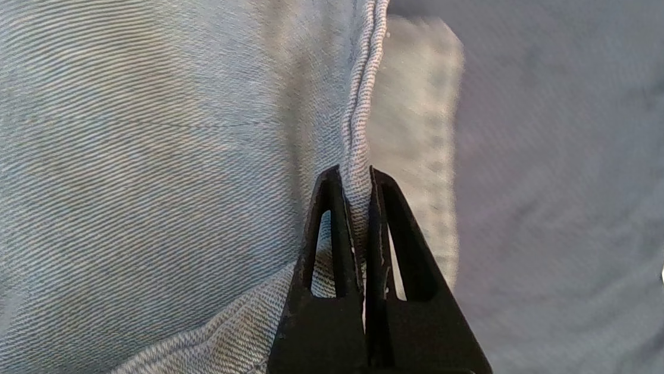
nearer the camera, the point at <466, 49> or the point at <211, 251>: point at <211, 251>
the point at <211, 251> → the point at <137, 320> length (centimetres): 4.0
distance camera to the point at <599, 309> (centimetres): 35.5
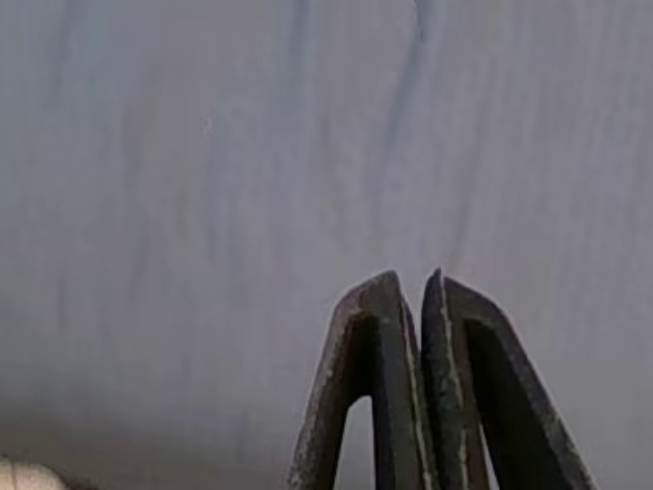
the point at <74, 373> → the point at <583, 67> length (centimetres): 22.3
distance camera to the point at <382, 209> (centimetres): 37.8
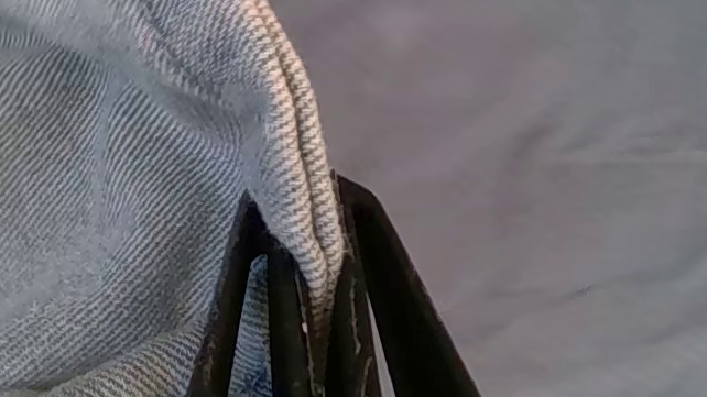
the point at <199, 0> → the point at <332, 39> length (centimetres): 12.4
distance camera to the point at <357, 150> (centimetres): 27.9
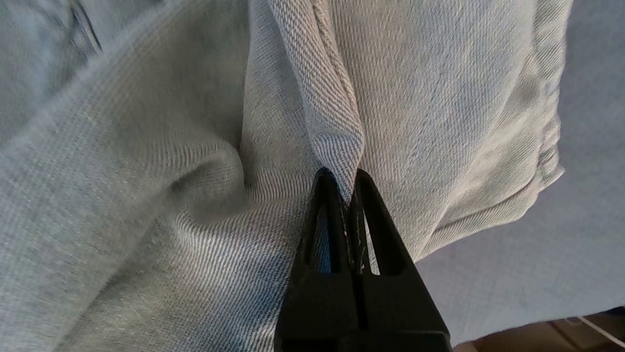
the point at <416, 109> → the point at <605, 214> length (centimetres): 21.2
distance camera to the point at <460, 255> (centimetres): 23.5
